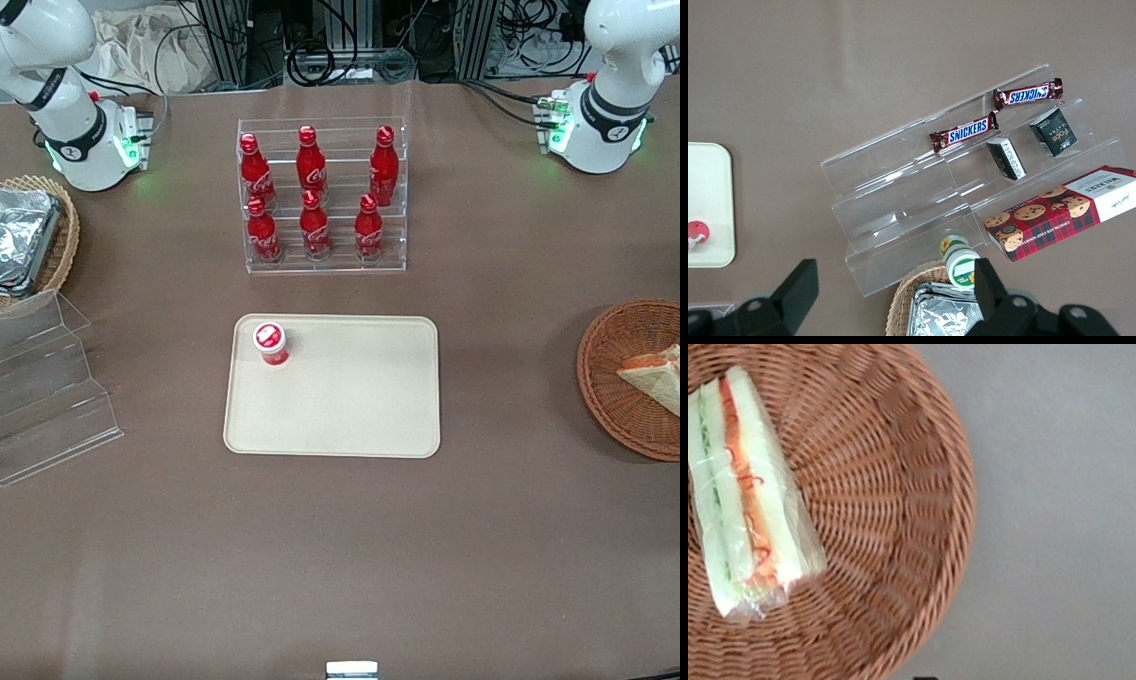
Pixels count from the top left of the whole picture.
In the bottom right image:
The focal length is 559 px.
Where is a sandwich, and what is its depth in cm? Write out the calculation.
Pixel: (747, 496)
Edge pixels: (694, 514), (791, 475)
Span in the image = √((791 − 694)² + (514 − 475)²) = 105 px
Real span ≈ 6.0 cm
Distance from the camera = focal length × real span / span in the image = 559 × 6.0 / 105 = 31.9 cm
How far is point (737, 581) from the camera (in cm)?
28.4
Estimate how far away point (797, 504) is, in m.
0.339
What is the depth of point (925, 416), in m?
0.349
